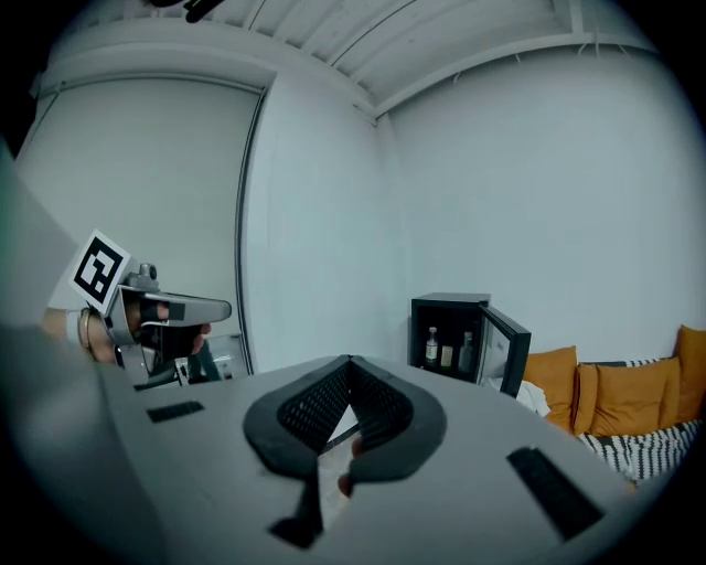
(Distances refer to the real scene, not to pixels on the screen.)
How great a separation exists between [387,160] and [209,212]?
4.517 feet

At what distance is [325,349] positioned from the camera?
0.880 m

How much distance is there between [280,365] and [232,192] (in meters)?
0.915

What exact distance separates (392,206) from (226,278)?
4.047 feet

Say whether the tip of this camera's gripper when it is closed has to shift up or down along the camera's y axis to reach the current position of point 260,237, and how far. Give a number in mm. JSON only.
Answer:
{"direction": "up", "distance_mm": 230}

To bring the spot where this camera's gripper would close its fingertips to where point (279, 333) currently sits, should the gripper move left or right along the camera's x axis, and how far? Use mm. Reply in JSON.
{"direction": "left", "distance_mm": 333}

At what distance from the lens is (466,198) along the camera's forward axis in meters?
0.895

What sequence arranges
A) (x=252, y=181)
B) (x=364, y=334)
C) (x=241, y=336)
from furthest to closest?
(x=364, y=334) > (x=241, y=336) > (x=252, y=181)

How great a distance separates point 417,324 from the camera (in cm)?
84.9

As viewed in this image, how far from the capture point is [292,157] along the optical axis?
0.755 metres

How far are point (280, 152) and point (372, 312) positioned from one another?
1.124 metres

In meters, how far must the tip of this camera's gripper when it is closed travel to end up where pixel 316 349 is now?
0.824

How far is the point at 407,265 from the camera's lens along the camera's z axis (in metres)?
1.210

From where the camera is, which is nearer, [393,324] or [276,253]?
[276,253]

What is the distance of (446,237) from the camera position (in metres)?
1.021

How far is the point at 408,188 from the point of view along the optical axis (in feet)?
3.881

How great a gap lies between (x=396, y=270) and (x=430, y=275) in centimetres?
25.9

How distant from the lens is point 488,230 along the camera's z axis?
32.40 inches

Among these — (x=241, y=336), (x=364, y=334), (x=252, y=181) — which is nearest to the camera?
(x=252, y=181)

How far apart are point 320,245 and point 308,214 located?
17.7cm

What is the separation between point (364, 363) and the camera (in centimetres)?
9.7

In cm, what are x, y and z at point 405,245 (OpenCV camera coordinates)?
(39.4, -24.7, 120.4)

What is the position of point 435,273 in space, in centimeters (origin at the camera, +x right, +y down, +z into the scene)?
(57.5, -3.7, 109.3)

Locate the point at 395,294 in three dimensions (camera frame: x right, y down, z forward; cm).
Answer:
(33.0, 12.2, 126.3)

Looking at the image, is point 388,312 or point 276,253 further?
point 388,312

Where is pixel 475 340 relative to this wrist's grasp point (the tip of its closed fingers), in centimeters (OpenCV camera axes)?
(53.6, 21.4, 48.9)

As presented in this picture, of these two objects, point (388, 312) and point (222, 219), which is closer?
point (222, 219)
